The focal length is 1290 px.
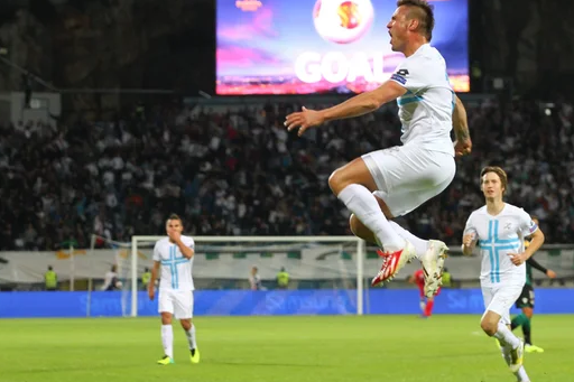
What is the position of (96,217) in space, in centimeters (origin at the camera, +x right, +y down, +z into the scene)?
(-603, 85, 4101)

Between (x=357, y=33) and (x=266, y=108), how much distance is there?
4.30 meters

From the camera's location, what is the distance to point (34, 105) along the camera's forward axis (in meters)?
42.1

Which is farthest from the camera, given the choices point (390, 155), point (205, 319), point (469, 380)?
point (205, 319)

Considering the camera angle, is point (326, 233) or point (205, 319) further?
point (326, 233)

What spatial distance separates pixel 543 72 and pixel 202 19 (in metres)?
13.6

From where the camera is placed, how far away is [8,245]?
4034 centimetres

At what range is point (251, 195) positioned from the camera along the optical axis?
4282 cm

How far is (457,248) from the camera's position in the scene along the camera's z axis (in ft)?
126

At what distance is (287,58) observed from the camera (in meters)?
44.4

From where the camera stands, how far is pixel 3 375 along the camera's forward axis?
55.2 ft

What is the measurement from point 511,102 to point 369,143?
5.50 meters

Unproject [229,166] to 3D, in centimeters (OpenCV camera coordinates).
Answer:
(-196, -84, 4399)

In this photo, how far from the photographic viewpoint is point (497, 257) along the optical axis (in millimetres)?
14619

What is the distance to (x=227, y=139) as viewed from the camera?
44839mm

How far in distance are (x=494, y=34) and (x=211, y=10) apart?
11.3m

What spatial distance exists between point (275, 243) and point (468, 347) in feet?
48.5

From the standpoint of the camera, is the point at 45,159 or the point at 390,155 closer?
the point at 390,155

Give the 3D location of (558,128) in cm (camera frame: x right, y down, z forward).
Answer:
(941, -217, 4466)

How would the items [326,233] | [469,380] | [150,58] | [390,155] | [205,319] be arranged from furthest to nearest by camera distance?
[150,58]
[326,233]
[205,319]
[469,380]
[390,155]

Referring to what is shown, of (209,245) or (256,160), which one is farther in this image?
(256,160)

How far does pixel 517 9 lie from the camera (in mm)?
50497

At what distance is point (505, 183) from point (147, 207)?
28398 millimetres
